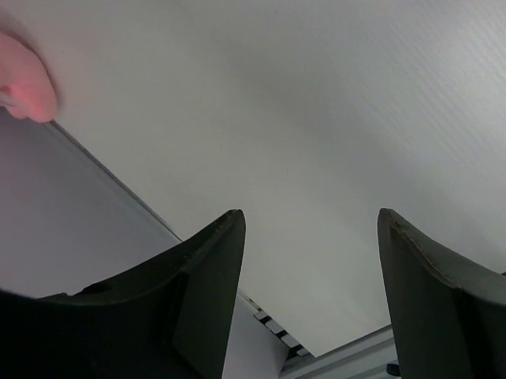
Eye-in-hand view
viewer distance to the pink toy at [24, 88]: 354 mm.
the pink toy at [24, 88] left/right from fingers: 273 mm to the left.
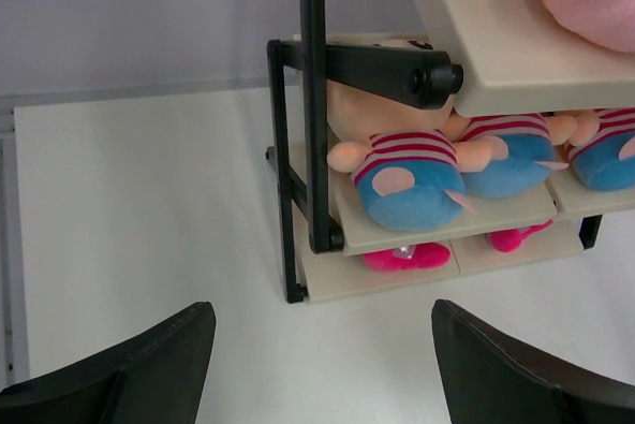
viewer distance to the pink toy at [621, 26]: 185 mm.
the pink toy at [621, 26] left/right from fingers: 133 mm to the right.
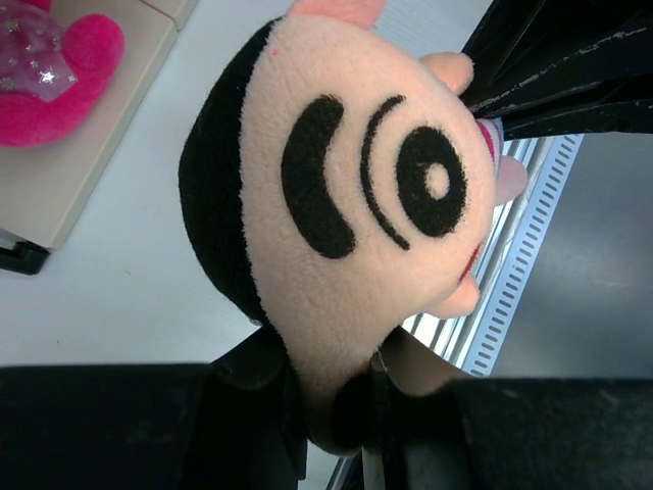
viewer distance to the pink toy at [57, 70]: 282 mm.
the pink toy at [57, 70] left/right from fingers: 199 mm to the left.
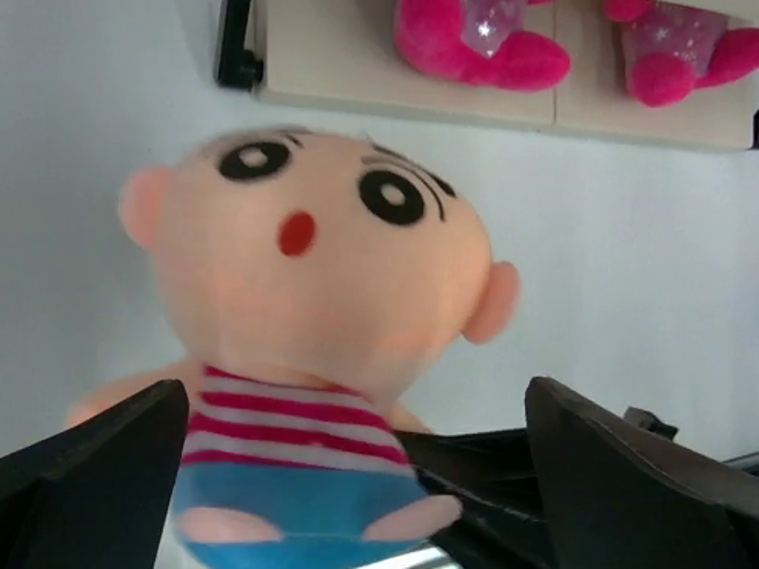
viewer distance to the pink toy at [462, 5]: 358 mm.
the pink toy at [462, 5] left/right from fingers: 64 mm to the right.
